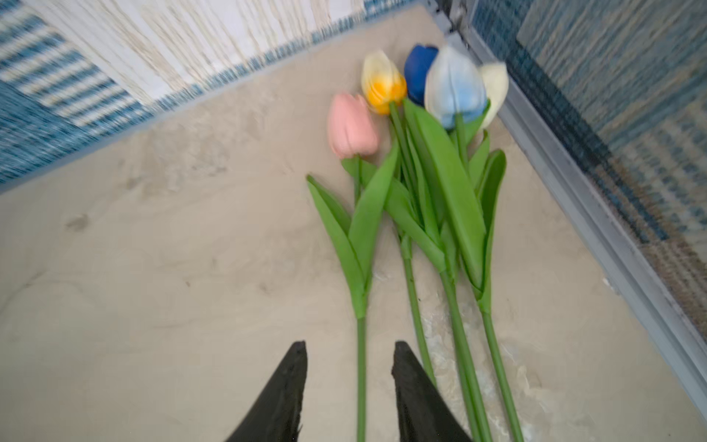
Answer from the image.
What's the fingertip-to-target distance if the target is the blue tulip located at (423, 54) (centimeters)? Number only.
19.4
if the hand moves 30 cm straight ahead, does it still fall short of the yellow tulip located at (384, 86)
No.
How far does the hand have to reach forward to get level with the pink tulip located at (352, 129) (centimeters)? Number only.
11.7
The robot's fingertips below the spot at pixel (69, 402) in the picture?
No.
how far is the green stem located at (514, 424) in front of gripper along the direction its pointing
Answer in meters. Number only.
0.013
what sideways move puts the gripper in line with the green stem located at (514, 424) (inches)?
3.7 right
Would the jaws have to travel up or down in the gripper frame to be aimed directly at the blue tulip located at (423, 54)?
up
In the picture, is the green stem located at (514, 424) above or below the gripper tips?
Below.
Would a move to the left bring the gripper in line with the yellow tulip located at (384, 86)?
No.
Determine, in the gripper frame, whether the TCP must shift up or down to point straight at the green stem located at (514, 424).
down
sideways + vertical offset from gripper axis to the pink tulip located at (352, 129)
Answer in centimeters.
0.4 right; 6.1 up
